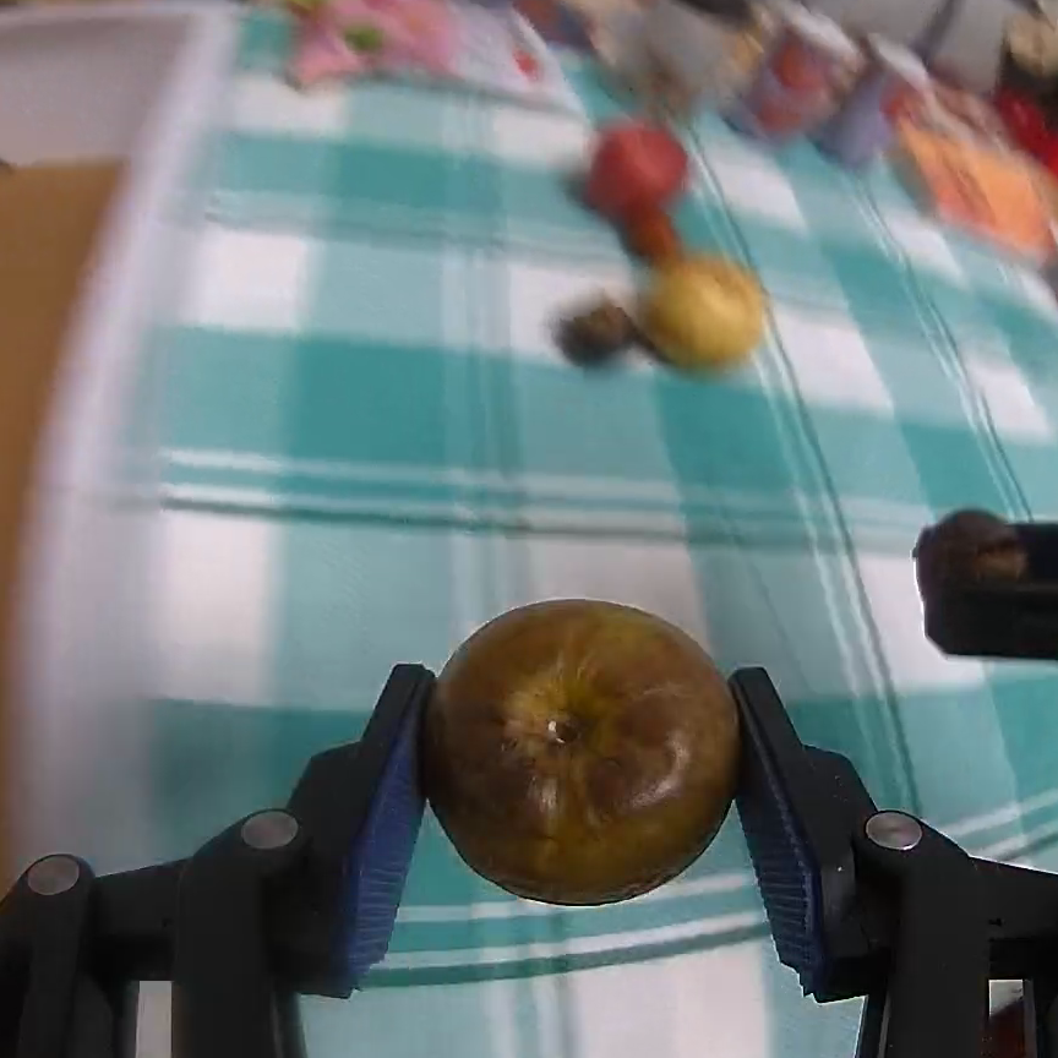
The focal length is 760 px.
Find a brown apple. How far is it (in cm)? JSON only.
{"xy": [579, 748], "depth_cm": 9.5}
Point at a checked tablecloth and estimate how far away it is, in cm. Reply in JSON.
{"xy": [365, 364], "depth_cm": 34.2}
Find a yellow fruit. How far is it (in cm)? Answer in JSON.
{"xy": [705, 310], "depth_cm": 37.0}
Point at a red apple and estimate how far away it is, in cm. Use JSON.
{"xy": [639, 162], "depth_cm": 42.6}
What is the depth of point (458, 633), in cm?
28.7
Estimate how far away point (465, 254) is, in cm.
40.3
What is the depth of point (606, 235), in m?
0.450
